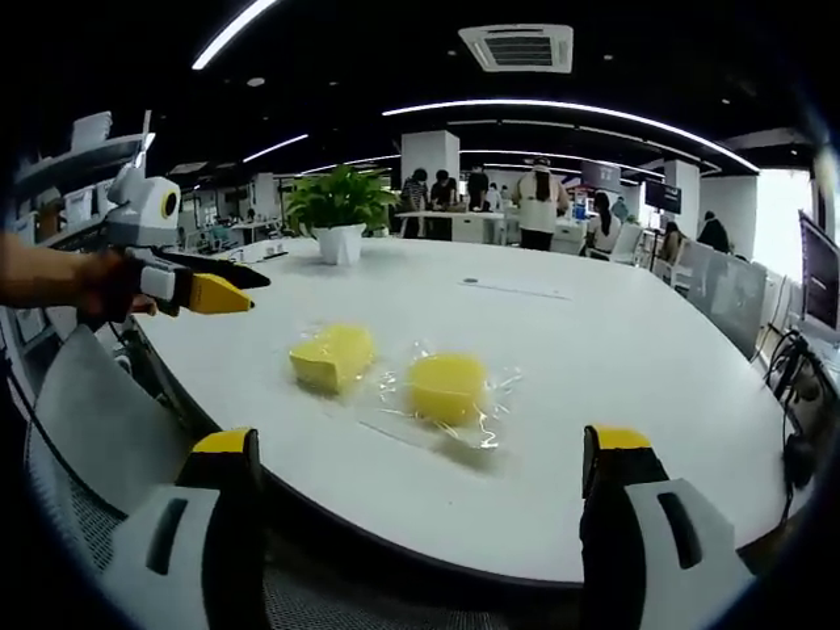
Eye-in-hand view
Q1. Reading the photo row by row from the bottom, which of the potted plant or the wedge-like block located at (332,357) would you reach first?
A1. the wedge-like block

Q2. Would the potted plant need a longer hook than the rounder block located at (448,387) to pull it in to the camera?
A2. yes

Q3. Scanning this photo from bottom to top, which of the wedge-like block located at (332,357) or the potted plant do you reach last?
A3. the potted plant

